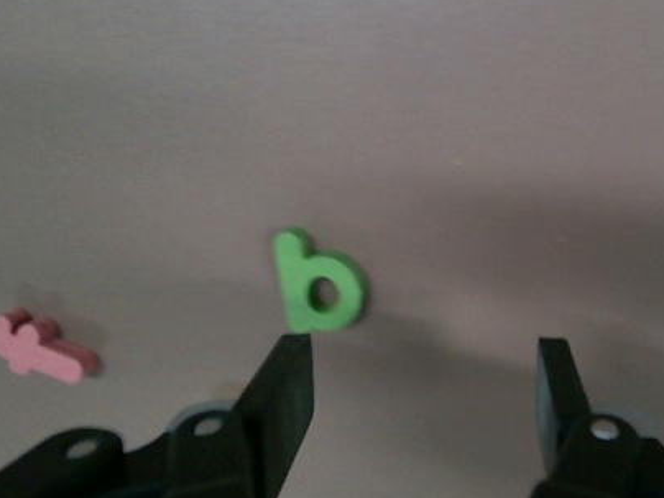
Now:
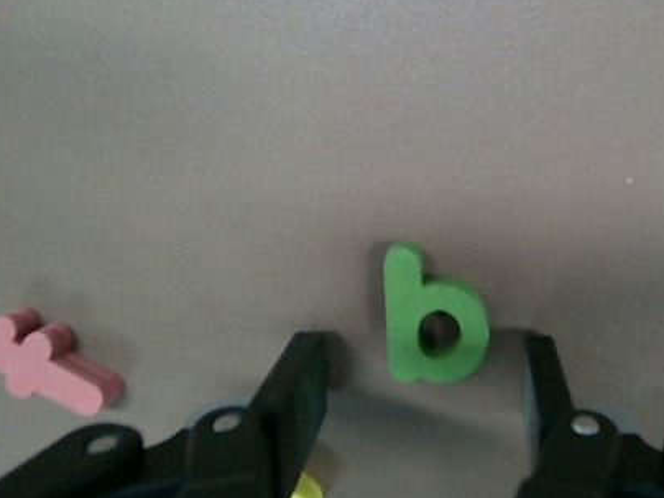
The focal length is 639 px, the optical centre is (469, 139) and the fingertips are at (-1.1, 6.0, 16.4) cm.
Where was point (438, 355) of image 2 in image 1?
[326, 310]
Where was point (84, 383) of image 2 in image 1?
[68, 359]
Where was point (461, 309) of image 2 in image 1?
[337, 274]
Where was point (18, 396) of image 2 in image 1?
[19, 374]
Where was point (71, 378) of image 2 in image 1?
[58, 357]
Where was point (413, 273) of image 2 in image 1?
[297, 251]
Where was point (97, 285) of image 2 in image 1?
[69, 285]
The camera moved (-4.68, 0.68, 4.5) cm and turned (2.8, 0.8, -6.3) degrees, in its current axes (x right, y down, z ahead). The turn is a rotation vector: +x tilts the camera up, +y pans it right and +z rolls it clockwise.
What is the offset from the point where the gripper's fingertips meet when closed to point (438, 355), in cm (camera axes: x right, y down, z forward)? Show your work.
Match in image 1: (326, 310)
Lens distortion: small
With the camera's turn undone = (326, 310) rotated by (-2.8, -0.8, 6.3) degrees = (295, 327)
Disparity in x = 295 - 438 = -143 px
Pixels from centre = 295 - 469 = -174 px
Depth = (focal length · move right - pixels from centre · move ahead) / disparity = (639 · (-4.68) - (-174) · 4.5) / (-143) = (-2990.52 - (-783)) / (-143) = -2207.52 / (-143) = 15.4 cm
Right of the camera = (x - centre x) · depth / focal length = (438 - 469) · 15.4 / 639 = -0.7 cm
Down from the camera = (y - centre y) · depth / focal length = (355 - 139) · 15.4 / 639 = 5.2 cm
Offset = (right, down, depth) - fingertips = (-0.7, 5.2, 15.4) - (-1.1, 6.0, 16.4) = (0.4, -0.8, -1.0) cm
Between the fingers? yes
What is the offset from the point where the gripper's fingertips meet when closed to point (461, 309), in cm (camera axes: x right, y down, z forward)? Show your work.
Match in image 1: (337, 274)
Lens distortion: small
With the camera's turn undone = (337, 274) rotated by (-2.8, -0.8, 6.3) degrees = (310, 291)
Disparity in x = 310 - 461 = -151 px
Pixels from centre = 310 - 469 = -159 px
Depth = (focal length · move right - pixels from centre · move ahead) / disparity = (639 · (-4.68) - (-159) · 4.5) / (-151) = (-2990.52 - (-715.5)) / (-151) = -2275.02 / (-151) = 15.1 cm
Right of the camera = (x - centre x) · depth / focal length = (461 - 469) · 15.1 / 639 = -0.2 cm
Down from the camera = (y - centre y) · depth / focal length = (309 - 139) · 15.1 / 639 = 4.0 cm
Offset = (right, down, depth) - fingertips = (-0.2, 4.0, 15.1) - (-1.1, 6.0, 16.4) = (0.9, -2.0, -1.3) cm
Between the fingers? no
